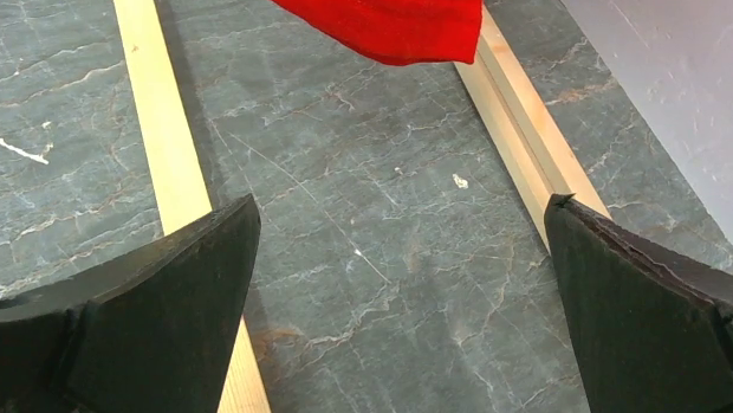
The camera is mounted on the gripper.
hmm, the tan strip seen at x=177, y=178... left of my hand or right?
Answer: left
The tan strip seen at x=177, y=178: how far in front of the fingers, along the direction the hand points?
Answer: 4.9cm
